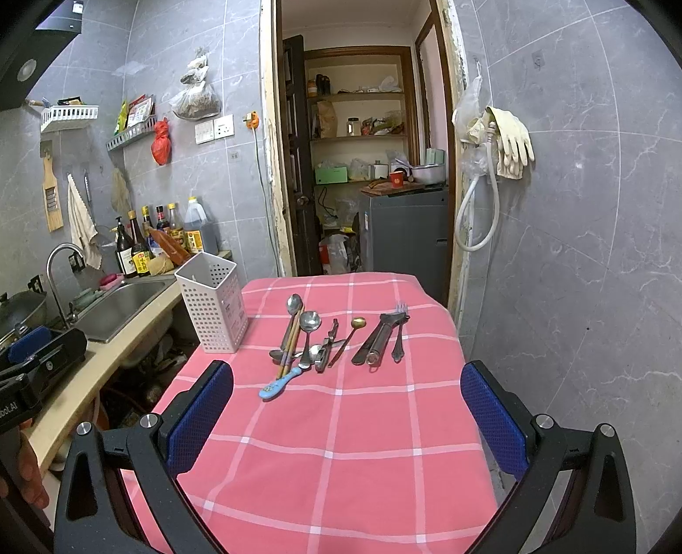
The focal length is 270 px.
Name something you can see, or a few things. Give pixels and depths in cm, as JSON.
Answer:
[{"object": "utensils", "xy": [332, 336], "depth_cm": 48.3}, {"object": "white caddy", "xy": [213, 304], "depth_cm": 41.2}, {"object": "table", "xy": [342, 451], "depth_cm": 26.2}]

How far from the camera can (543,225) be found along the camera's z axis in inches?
23.59

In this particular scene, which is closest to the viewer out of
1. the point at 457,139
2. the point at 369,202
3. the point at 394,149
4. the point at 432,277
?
the point at 457,139

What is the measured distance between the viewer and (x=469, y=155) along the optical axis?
31.36 inches

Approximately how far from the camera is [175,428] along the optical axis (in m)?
0.06

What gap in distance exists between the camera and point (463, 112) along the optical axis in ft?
2.49

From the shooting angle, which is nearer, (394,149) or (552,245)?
(552,245)

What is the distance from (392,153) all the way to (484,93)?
1294 mm

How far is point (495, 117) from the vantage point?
611 mm

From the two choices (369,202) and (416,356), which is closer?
(416,356)

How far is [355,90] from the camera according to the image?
1855mm

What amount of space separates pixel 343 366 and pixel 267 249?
0.74 meters

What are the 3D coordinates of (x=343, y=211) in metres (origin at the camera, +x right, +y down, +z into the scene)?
(0.023, -0.538, 2.169)

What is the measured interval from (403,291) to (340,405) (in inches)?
12.61

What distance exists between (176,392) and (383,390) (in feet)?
1.08

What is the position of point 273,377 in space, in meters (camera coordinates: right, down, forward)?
(-0.107, 0.157, 0.395)

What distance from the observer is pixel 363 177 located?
2.07 m

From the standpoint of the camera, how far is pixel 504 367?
2.765 feet
